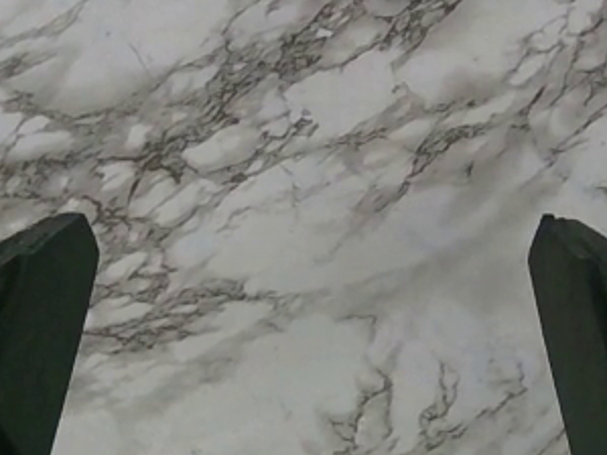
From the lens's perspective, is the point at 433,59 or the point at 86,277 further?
the point at 433,59

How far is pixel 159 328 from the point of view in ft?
1.226

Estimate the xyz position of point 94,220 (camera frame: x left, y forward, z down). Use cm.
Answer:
(10.3, 40.3, -0.4)

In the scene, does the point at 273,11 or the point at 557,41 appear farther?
the point at 273,11

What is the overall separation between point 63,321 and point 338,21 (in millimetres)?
315

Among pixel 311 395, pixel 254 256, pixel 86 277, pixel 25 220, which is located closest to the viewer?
pixel 86 277

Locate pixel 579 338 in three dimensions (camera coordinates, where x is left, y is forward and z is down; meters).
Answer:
(-0.043, 0.125, 0.017)

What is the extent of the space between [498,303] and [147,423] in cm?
16.0

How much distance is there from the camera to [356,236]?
1.221 ft

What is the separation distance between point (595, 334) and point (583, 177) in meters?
0.262

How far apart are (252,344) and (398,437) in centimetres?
7.6

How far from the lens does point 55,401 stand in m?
0.140

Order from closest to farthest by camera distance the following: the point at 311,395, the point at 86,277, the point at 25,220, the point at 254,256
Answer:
the point at 86,277 < the point at 311,395 < the point at 254,256 < the point at 25,220

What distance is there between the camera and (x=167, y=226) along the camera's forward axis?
1.291 ft

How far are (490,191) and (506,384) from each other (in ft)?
0.289

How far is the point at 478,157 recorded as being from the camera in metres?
0.375

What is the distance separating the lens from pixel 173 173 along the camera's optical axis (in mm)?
405

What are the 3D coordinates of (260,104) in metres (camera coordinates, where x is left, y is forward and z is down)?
(0.022, 0.411, -0.064)

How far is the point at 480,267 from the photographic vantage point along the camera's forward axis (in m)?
0.355

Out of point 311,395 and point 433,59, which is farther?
point 433,59

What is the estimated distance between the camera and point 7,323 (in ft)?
0.389

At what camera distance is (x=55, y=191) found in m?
0.414

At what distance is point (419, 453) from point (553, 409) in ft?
0.187
